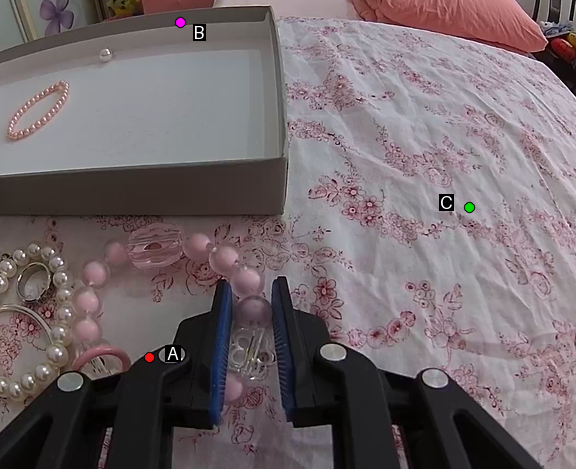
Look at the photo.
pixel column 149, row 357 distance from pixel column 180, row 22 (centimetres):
28.1
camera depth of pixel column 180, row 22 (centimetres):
24.0
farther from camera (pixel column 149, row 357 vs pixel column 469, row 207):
pixel column 469, row 207
